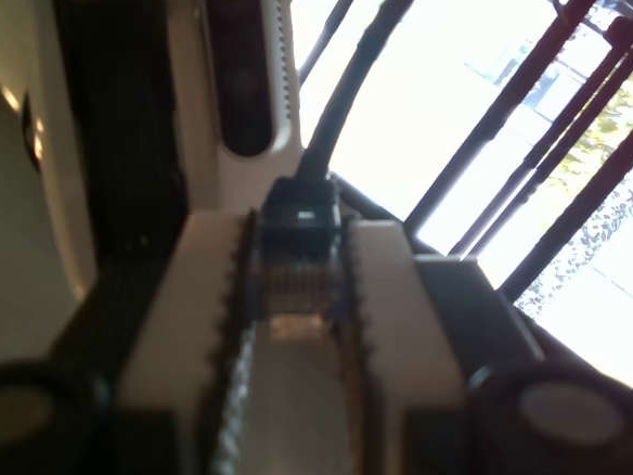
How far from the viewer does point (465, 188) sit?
11.068 feet

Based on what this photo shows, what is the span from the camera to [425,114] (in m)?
3.39

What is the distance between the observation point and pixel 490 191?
3.35 m

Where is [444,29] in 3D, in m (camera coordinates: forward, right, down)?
(3.344, 0.644, -1.042)

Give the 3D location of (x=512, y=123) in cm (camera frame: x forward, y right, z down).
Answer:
(331.8, 97.3, -56.9)

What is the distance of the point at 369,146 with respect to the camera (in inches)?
136.85

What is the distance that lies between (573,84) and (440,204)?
88.4 centimetres

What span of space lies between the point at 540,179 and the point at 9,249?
2.44 metres

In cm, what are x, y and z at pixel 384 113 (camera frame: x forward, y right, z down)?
(344.1, 35.2, -64.6)

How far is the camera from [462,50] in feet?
10.93

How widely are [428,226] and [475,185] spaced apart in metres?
0.31

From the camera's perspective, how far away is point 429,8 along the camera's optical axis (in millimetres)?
3353

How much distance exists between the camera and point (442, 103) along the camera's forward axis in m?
3.36

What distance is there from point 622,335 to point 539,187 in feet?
2.75

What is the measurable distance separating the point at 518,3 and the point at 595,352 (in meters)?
1.77

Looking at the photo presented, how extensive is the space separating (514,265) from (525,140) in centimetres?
62.7

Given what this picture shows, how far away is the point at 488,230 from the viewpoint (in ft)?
10.99

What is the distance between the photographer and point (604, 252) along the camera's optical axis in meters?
3.33
